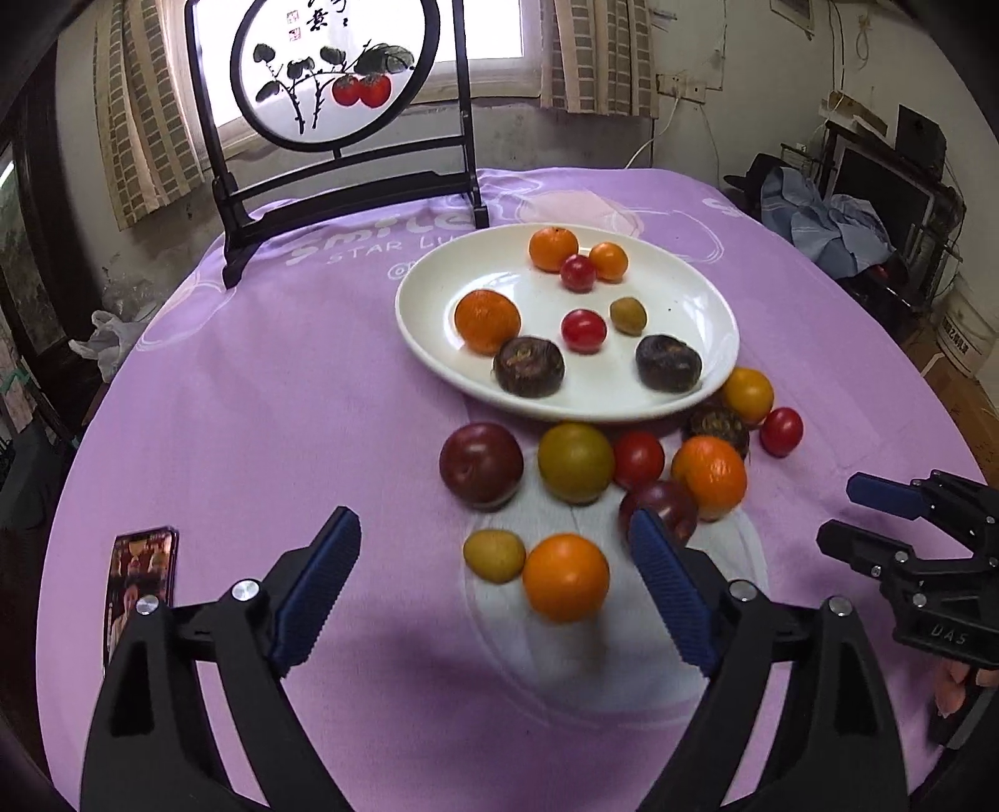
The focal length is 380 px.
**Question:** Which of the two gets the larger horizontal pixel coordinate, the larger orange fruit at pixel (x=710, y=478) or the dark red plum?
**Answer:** the larger orange fruit

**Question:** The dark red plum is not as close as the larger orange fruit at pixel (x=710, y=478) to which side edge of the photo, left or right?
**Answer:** right

